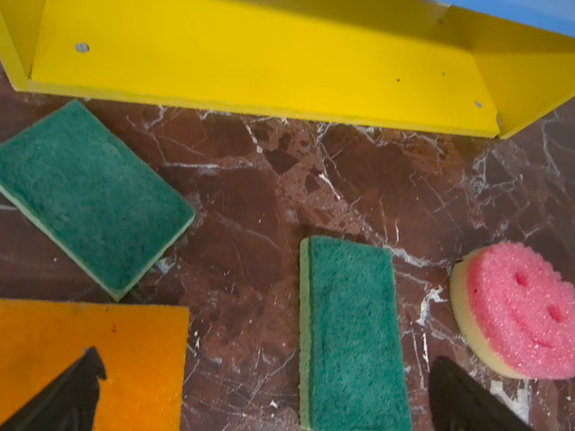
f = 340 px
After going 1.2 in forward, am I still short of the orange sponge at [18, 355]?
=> yes
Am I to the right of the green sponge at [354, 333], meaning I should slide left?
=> no
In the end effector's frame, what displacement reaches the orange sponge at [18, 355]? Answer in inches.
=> left by 4.9 in, down by 2.4 in, forward by 2.3 in
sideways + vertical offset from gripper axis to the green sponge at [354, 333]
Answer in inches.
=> right by 2.5 in, down by 4.0 in
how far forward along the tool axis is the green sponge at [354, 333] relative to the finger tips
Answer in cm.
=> approximately 10.2 cm
